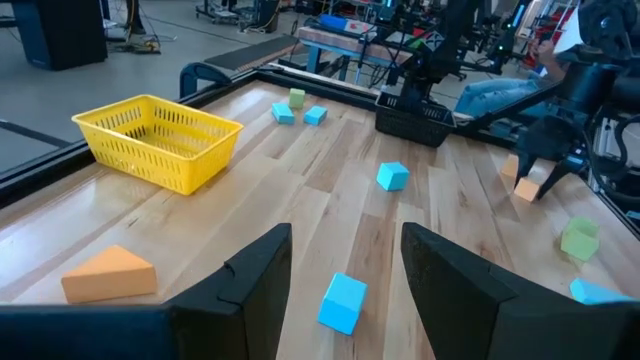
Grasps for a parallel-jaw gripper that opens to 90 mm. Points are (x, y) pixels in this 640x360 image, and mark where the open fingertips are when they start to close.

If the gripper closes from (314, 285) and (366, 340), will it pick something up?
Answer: Yes

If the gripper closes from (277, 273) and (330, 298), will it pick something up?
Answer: No

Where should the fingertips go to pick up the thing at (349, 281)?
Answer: [[313, 296], [369, 323]]

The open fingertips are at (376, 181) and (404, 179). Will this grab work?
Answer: Yes

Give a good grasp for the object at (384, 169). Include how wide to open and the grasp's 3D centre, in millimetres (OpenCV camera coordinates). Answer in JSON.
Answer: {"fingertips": [[381, 189], [410, 182]], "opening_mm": 59, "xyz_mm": [107, 4, 467]}

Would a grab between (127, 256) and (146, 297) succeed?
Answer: Yes

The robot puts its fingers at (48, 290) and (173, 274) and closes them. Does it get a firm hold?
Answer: Yes

